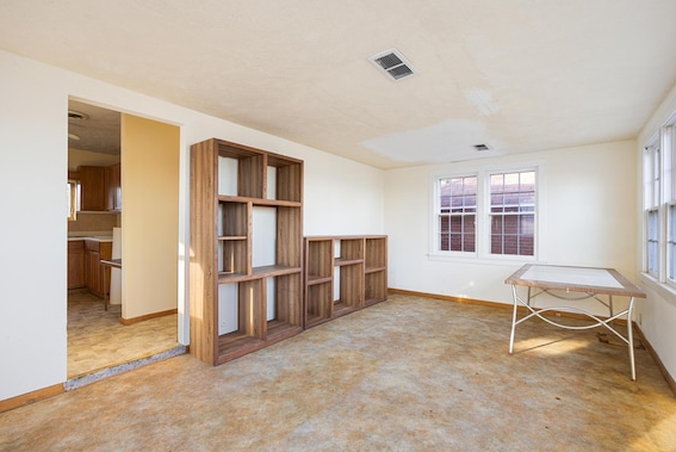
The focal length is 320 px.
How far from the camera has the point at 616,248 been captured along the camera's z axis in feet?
14.5

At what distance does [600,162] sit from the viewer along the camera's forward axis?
4541 mm

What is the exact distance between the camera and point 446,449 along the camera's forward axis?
6.21 feet

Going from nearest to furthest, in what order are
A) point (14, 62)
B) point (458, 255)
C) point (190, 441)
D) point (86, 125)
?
point (190, 441)
point (14, 62)
point (86, 125)
point (458, 255)

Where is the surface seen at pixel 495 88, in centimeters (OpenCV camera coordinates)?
(135, -117, 278)

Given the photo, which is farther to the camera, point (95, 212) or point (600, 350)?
point (95, 212)

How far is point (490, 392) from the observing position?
255cm

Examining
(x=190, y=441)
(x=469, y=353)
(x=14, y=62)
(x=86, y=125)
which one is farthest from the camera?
(x=86, y=125)

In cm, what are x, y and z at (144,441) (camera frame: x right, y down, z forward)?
(-116, 130, 193)

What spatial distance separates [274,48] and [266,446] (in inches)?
98.8

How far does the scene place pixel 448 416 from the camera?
7.29 feet

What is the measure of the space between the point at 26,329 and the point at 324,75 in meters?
2.91

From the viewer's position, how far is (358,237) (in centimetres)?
513

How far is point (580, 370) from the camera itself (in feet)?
9.72

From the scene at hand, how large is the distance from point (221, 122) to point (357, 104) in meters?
1.55

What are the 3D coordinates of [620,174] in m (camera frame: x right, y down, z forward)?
(3.85, -0.70, 4.41)

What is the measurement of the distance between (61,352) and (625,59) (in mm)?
4689

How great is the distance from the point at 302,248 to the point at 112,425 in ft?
7.80

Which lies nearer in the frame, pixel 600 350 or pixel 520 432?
pixel 520 432

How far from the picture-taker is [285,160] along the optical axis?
3841 mm

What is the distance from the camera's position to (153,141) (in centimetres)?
426

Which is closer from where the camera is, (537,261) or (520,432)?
(520,432)

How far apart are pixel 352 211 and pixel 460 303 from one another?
8.03 ft
